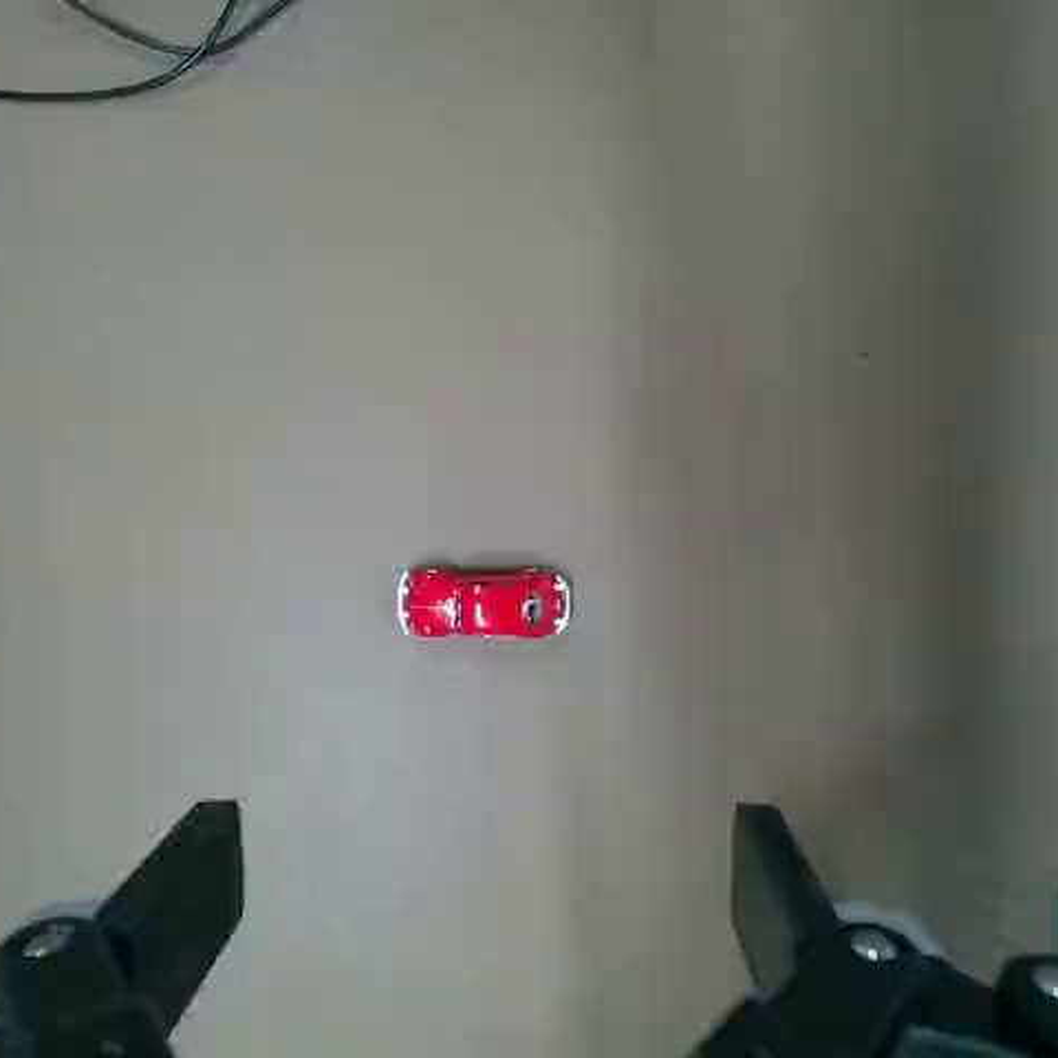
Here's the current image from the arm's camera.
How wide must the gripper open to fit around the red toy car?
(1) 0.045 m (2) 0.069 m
1
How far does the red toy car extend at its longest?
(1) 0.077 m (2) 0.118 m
2
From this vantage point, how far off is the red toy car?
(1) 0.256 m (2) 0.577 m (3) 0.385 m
2
